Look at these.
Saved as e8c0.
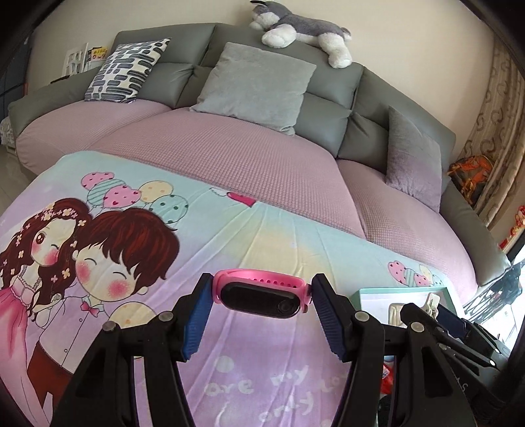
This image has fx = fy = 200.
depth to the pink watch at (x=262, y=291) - 10.2 centimeters
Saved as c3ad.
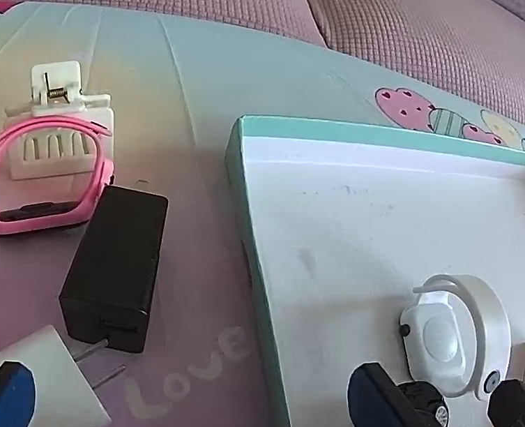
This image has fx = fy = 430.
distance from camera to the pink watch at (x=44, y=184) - 18.3 centimeters
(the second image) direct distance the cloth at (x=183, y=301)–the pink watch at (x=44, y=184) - 8.6 centimeters
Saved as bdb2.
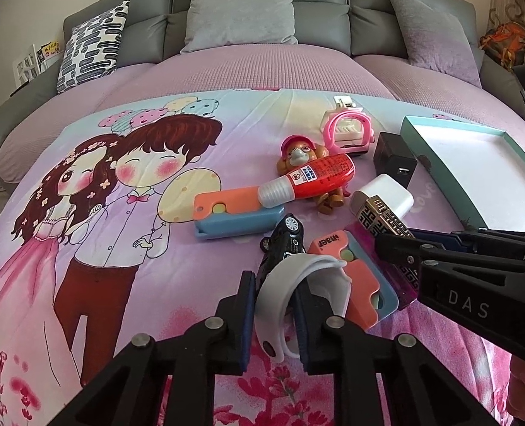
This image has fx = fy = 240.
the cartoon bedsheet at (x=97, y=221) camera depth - 19.7 centimeters
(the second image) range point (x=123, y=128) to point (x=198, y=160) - 4.3 centimeters
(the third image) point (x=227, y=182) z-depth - 22.1 centimeters
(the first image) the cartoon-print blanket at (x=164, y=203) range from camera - 27.6 centimeters
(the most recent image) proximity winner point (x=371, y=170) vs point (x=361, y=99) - point (x=371, y=170)
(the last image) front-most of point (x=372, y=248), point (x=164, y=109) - point (x=372, y=248)
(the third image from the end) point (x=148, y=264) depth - 20.4 centimeters
